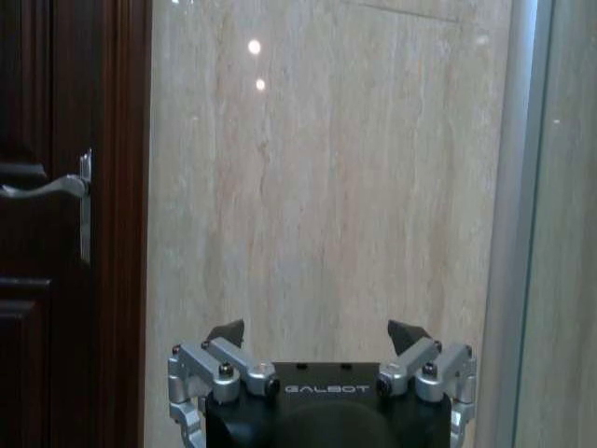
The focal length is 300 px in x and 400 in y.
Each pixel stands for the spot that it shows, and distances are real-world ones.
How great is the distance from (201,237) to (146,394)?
18.2 cm

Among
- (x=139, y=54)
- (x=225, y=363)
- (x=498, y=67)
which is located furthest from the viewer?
(x=498, y=67)

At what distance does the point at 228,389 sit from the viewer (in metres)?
0.12

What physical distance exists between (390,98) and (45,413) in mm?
678

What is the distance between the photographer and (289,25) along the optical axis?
1.364 ft

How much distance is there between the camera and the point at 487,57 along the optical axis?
44.9cm

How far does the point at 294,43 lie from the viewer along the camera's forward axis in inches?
16.44

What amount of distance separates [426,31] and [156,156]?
0.40m

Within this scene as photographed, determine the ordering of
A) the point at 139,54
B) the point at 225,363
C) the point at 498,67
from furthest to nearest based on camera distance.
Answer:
the point at 498,67, the point at 139,54, the point at 225,363

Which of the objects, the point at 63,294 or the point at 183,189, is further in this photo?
the point at 63,294

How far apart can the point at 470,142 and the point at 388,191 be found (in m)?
0.14

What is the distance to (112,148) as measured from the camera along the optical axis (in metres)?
0.38

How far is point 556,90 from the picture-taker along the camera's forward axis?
1.376 ft

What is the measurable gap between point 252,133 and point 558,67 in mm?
426

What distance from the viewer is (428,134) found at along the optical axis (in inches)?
17.51

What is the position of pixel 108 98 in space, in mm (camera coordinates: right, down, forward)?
(-247, -119, 379)

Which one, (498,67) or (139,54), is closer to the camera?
(139,54)

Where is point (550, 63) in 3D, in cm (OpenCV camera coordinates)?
(34.1, -16.6, 41.9)

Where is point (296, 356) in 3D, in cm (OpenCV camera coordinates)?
(-1.1, 14.3, 43.8)

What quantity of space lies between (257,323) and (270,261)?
0.227 feet

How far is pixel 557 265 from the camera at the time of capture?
471 mm

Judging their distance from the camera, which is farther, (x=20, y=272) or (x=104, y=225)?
(x=20, y=272)

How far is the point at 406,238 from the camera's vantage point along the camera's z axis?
0.45 metres
